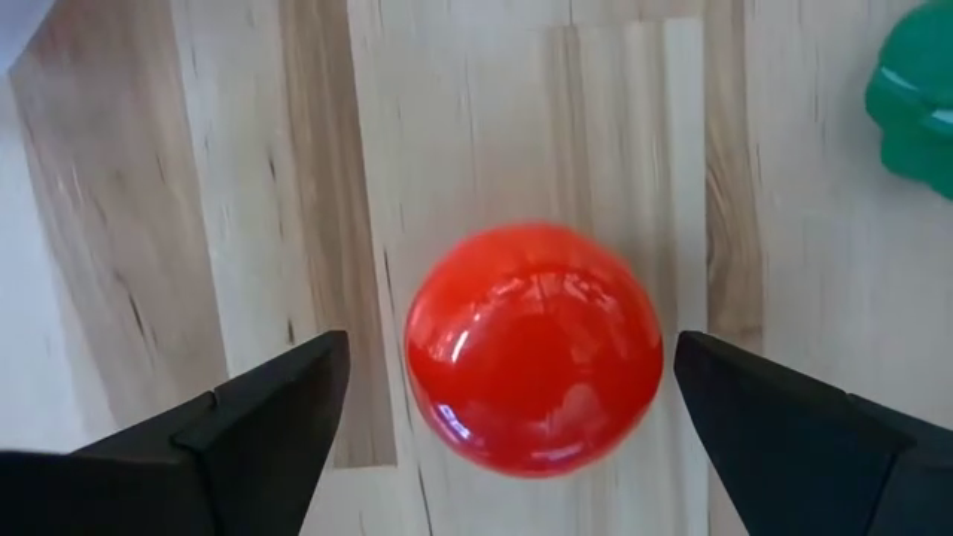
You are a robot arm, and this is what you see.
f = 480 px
How far is the glossy red tomato from where the picture was taken? In inches, please. Leave out the unit.
Answer:
3.6
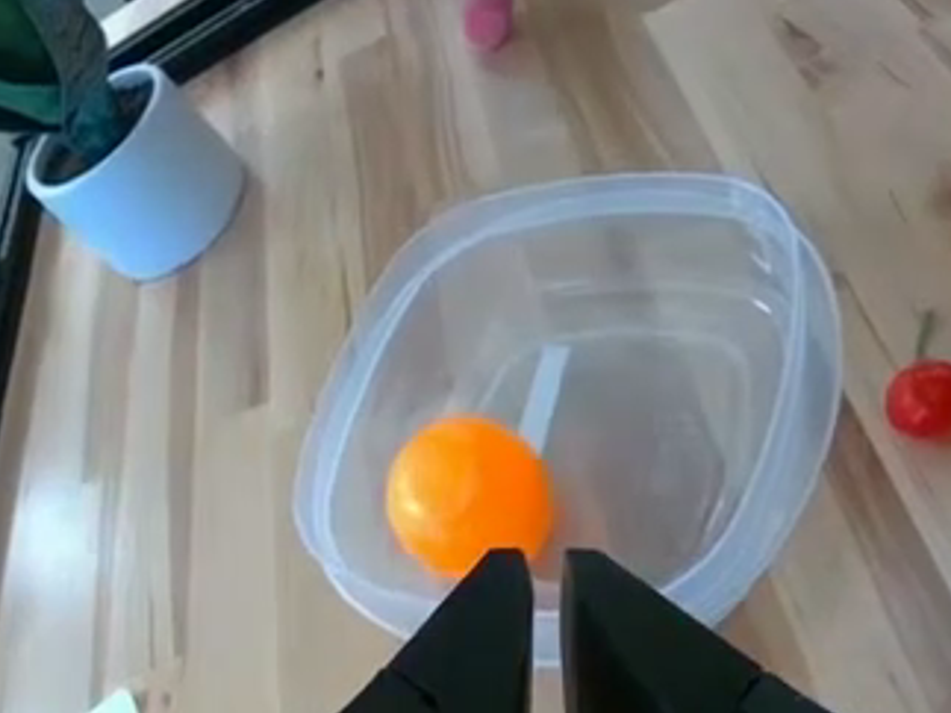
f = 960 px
How far is the container at pixel (x=605, y=307) from where the picture was taken? In inches, please. Leave out the unit.
Answer:
14.3
